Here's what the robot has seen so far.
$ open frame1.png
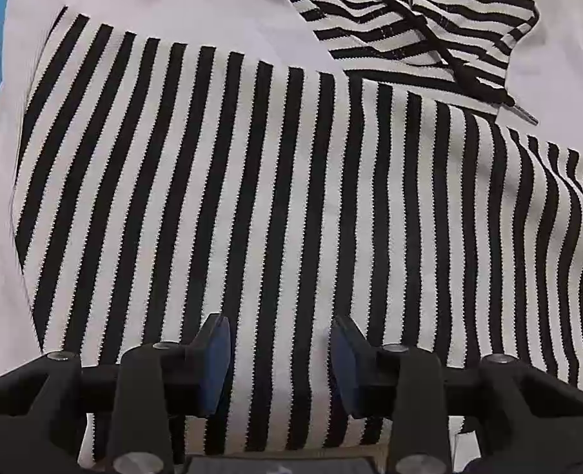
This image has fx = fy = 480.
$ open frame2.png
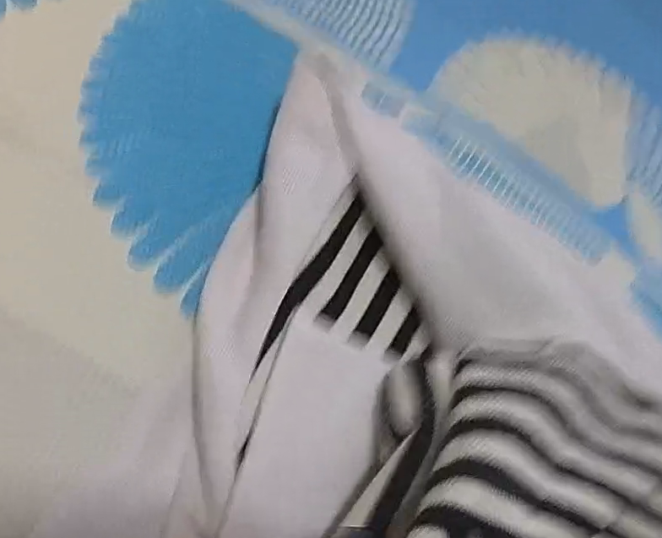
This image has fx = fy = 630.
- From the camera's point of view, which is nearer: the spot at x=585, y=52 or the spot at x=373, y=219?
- the spot at x=373, y=219
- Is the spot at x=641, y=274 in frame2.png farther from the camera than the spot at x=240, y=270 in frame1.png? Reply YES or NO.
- YES
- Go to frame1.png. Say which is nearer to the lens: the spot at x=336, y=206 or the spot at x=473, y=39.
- the spot at x=336, y=206
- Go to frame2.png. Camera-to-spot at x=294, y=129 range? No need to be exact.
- approx. 0.25 m
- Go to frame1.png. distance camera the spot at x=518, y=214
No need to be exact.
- approx. 0.23 m
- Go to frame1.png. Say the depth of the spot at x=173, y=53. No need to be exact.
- approx. 0.23 m
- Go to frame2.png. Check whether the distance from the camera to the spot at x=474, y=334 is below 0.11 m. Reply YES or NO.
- NO
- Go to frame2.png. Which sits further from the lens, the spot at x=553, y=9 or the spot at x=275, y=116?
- the spot at x=553, y=9
